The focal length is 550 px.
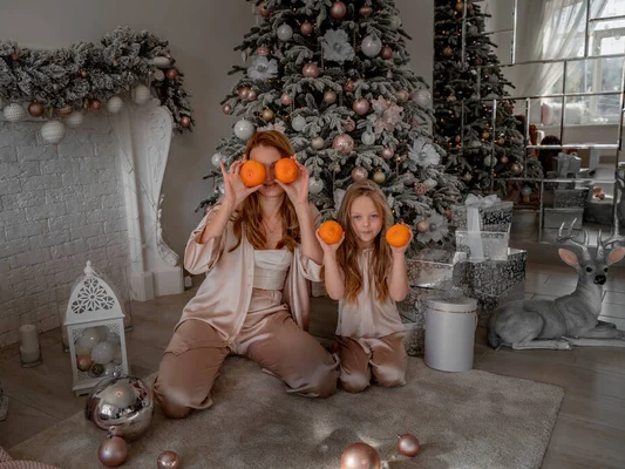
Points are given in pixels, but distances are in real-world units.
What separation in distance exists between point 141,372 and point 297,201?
1.31 m

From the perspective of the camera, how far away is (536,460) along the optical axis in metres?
2.08

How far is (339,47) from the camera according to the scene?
3895 millimetres

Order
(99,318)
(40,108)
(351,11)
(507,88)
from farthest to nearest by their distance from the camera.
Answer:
(507,88)
(351,11)
(40,108)
(99,318)

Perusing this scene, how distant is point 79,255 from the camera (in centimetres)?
384

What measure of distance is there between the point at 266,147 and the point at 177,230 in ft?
8.10

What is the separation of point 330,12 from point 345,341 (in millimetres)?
2423

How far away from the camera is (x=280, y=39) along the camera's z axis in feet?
12.9

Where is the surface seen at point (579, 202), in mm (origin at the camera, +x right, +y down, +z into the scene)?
(2547, -307, 5291)

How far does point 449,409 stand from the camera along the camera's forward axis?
2.45m

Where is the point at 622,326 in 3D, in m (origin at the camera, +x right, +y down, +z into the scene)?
(1.94, 0.58, 3.48)

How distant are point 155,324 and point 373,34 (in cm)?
250

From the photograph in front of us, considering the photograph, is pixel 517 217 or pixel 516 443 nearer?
pixel 516 443

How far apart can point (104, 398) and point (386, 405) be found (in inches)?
47.9

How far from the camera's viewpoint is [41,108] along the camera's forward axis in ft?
10.5

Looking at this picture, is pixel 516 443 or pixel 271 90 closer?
pixel 516 443

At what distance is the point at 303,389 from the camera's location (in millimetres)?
2531

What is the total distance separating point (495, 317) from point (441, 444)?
4.01ft

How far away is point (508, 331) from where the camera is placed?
10.3 ft

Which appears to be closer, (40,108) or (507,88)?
(40,108)

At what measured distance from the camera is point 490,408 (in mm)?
2458

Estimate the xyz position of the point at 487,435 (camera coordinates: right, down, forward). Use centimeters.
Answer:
(71, 82, 224)

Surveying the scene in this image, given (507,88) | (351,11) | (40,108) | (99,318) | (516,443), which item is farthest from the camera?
(507,88)
